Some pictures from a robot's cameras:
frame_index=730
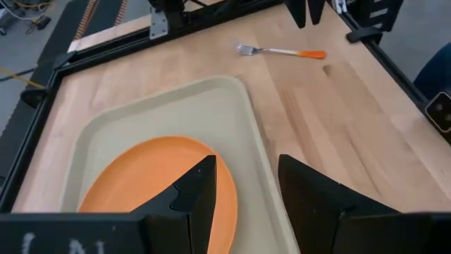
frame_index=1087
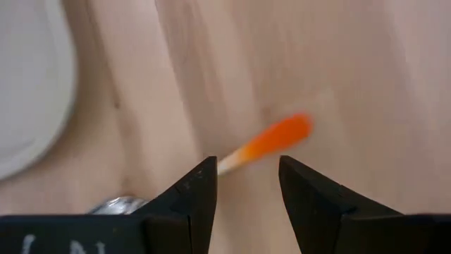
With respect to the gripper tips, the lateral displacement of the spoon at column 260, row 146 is 12mm right.
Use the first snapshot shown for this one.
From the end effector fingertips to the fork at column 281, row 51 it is 436mm.
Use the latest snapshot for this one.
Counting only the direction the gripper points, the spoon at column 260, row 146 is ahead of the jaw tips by 45mm.
